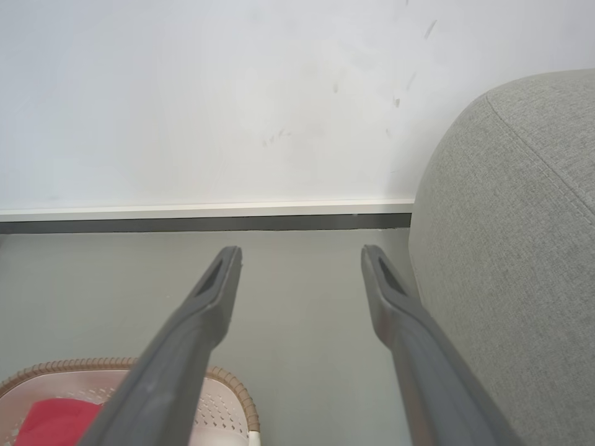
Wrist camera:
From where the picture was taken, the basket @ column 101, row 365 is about 30.5 centimetres away.
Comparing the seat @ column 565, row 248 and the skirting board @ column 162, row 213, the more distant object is the skirting board.
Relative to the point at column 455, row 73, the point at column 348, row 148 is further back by 8.9 centimetres.
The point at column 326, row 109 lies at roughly 46.1 centimetres from the camera.
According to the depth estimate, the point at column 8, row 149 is 57.0 centimetres from the camera.
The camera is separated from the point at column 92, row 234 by 69.2 centimetres.
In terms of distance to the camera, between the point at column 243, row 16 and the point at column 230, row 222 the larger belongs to the point at column 230, row 222.
